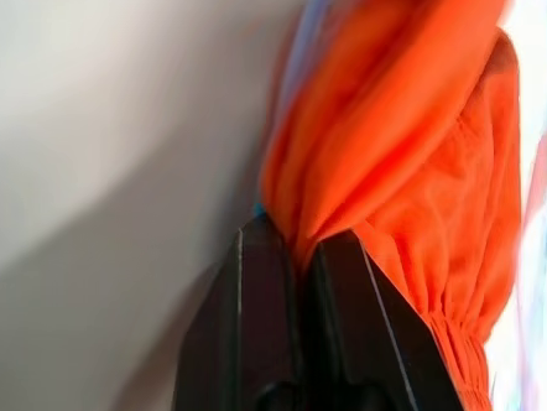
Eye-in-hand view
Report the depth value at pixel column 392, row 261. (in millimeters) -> 121 millimeters
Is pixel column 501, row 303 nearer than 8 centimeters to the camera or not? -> No
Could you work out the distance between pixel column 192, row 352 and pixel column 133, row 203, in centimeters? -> 3.4 centimeters
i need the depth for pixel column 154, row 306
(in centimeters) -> 8.9 centimeters
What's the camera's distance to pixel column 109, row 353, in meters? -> 0.082 meters
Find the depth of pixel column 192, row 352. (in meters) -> 0.064 meters
